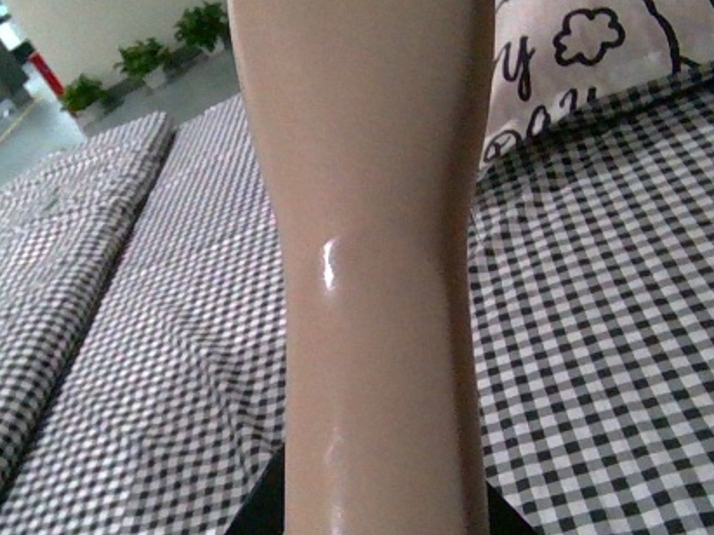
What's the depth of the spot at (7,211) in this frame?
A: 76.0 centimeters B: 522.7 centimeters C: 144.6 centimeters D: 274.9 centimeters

C

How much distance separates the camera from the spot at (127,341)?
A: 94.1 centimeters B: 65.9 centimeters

A

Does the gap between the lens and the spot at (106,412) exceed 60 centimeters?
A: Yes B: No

A

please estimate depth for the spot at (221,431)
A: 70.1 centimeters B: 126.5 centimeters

A

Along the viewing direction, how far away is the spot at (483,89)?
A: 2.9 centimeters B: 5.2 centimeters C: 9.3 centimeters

C

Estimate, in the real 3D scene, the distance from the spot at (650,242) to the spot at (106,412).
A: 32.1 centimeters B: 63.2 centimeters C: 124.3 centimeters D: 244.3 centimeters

B

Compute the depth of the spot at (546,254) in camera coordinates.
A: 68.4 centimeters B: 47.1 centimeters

A

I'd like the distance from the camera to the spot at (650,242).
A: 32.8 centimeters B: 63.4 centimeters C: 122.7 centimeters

B

